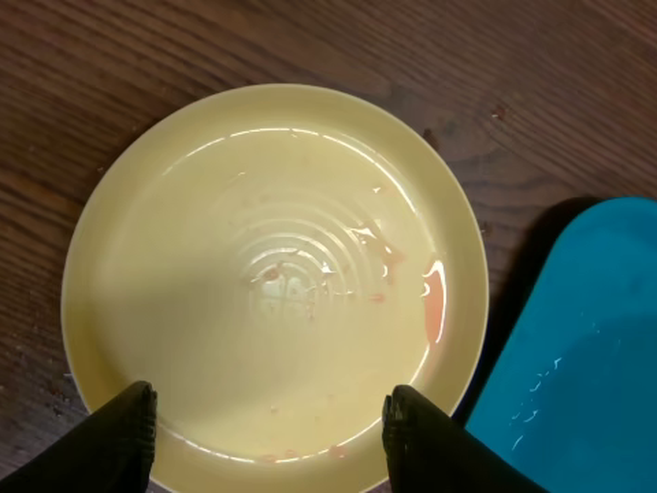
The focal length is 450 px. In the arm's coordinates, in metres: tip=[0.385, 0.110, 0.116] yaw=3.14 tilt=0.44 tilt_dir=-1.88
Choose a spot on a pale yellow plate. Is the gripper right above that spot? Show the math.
Pale yellow plate: pixel (275, 273)
Where the gripper would land: (236, 309)
Offset right in the image ≈ 0.019 m
Offset up in the image ≈ 0.017 m
Image right, in the arm's axes = (cos(yaw), sin(yaw)) = (cos(3.14), sin(3.14)) = (-1.000, 0.002)
Image up, in the arm's axes = (-sin(yaw), cos(yaw)) = (-0.002, -1.000)
Move = offset right × image right + offset up × image up = 0.019 × (-1.000, 0.002) + 0.017 × (-0.002, -1.000) = (-0.019, -0.017) m
Target = tip + move = (0.385, 0.110) + (-0.019, -0.017) = (0.366, 0.093) m
Distance to move = √((-0.019)² + (-0.017)²) = 0.025 m
Lined up (within 0.02 m)? 0.025 ≥ 0.02, so no
